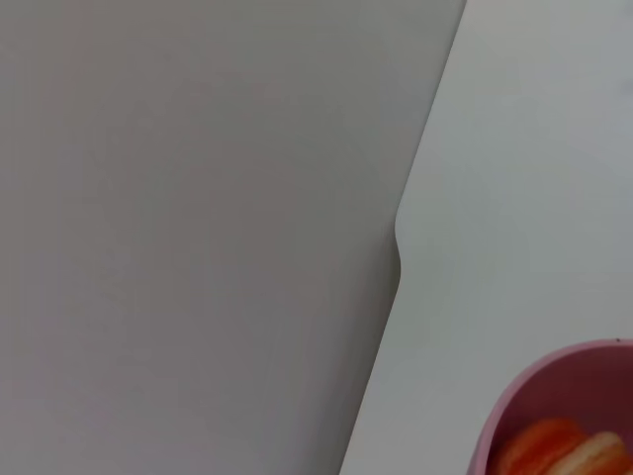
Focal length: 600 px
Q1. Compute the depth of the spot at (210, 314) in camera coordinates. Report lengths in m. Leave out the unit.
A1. 0.358

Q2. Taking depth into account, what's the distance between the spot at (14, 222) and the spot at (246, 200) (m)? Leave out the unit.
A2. 0.132

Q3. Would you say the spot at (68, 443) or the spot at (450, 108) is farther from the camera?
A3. spot at (450, 108)

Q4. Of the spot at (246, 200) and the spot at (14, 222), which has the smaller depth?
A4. spot at (14, 222)

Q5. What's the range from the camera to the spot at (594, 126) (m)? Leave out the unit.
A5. 0.377

